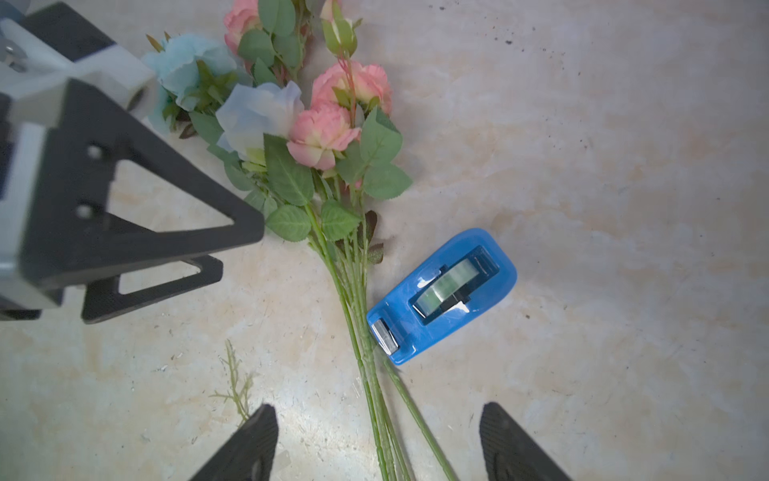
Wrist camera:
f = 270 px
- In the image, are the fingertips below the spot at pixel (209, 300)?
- yes
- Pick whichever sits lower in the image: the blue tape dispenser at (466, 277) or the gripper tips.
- the gripper tips
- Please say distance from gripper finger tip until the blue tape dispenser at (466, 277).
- 0.114 m
